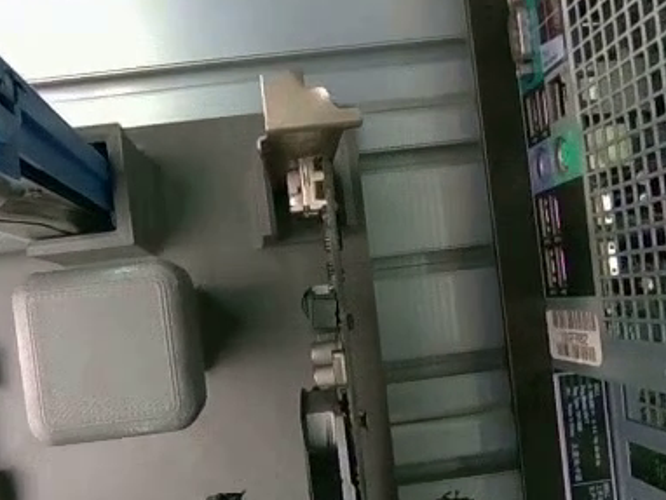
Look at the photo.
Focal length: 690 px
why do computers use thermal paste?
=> It fills tiny gaps between the chip and its heatsink so heat transfers better.
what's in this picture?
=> A view of a grey fixture holding an upright circuit board with a metal bracket, next to a rounded grey block and a blue part in a holder, on a ribbed metallic surface with the port panel of a computer at the right.
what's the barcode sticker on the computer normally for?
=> It's scanned to identify or track the item.
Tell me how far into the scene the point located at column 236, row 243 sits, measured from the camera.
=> ~10.0 in
